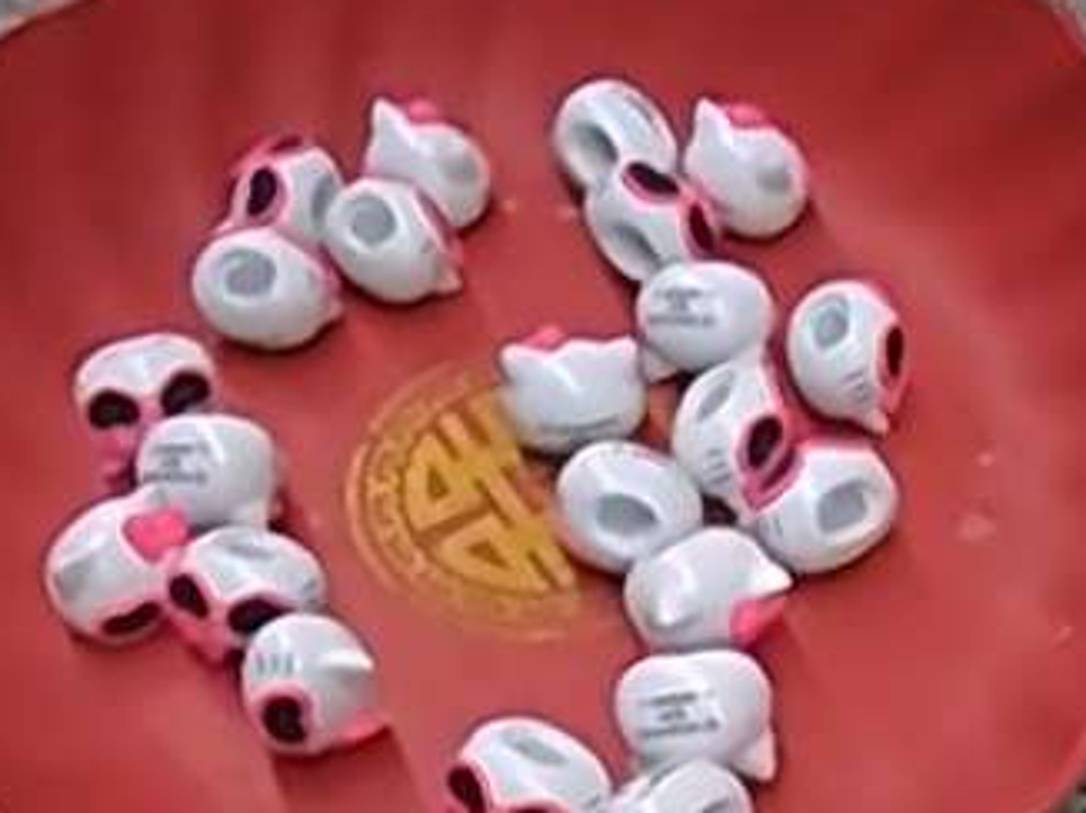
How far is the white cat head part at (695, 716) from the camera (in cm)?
36.1
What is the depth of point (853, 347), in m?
0.39
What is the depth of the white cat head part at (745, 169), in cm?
43.2
